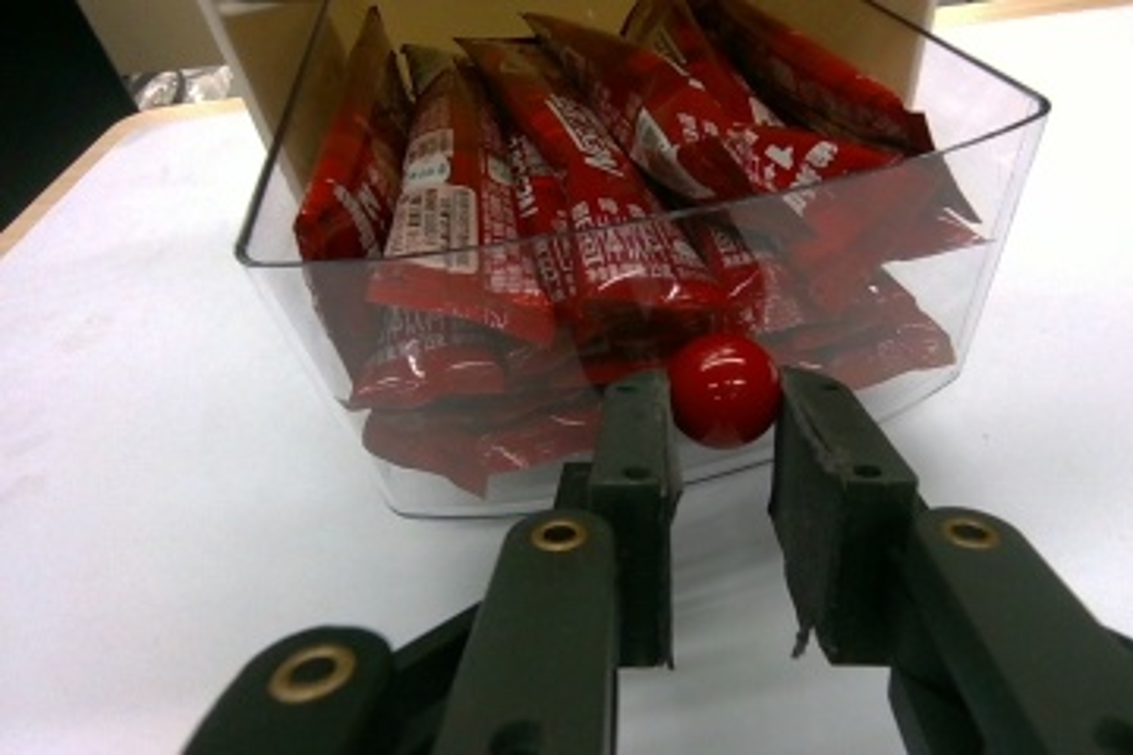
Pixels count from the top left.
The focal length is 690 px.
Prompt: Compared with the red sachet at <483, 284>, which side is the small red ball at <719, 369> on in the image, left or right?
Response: Right

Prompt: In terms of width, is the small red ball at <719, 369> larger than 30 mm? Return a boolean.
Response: False

